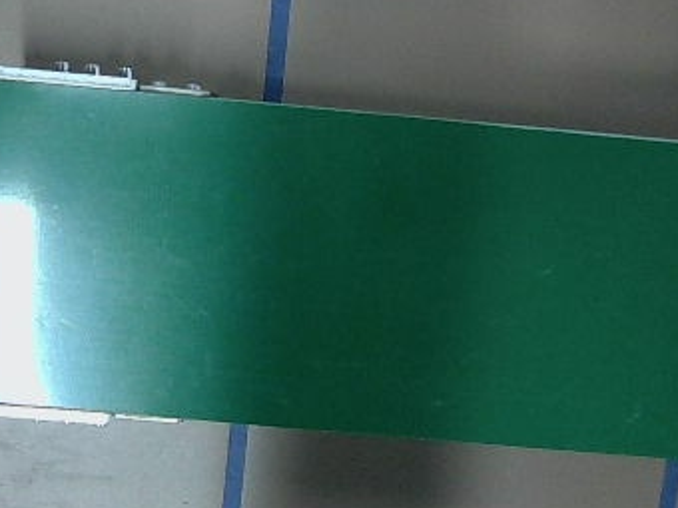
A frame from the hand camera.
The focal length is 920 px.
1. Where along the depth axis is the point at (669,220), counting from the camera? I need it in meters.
I'd say 0.439 m.
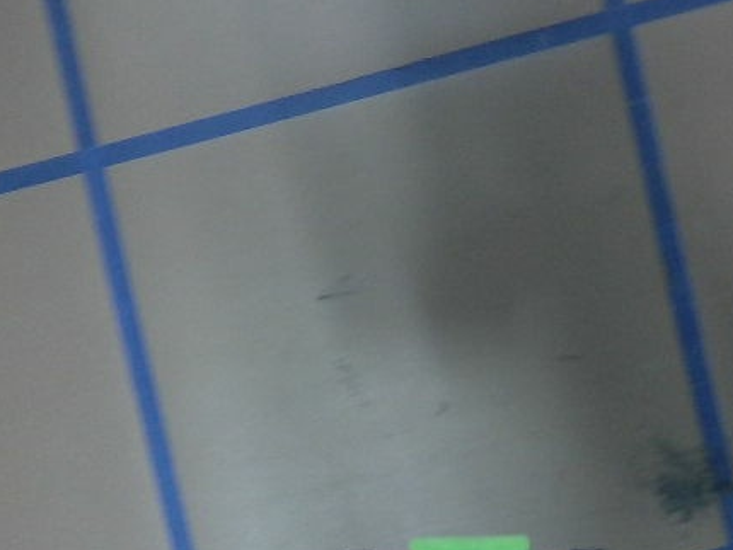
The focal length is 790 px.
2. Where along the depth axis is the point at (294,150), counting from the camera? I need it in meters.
I'd say 0.357 m.
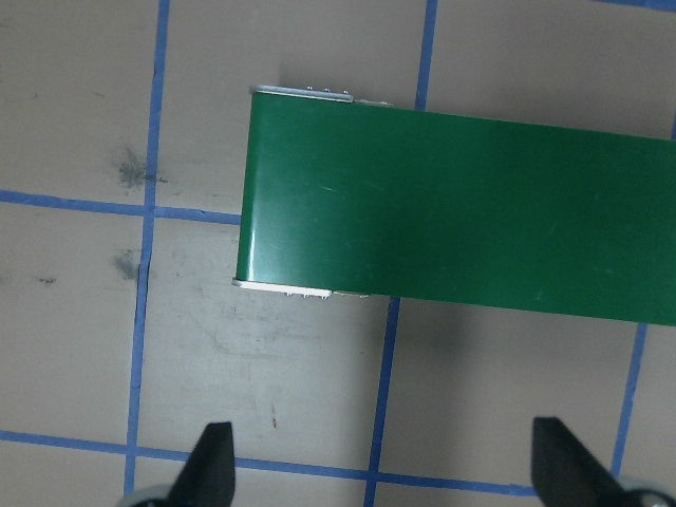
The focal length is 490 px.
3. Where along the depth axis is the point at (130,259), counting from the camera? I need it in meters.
I'd say 0.466 m.
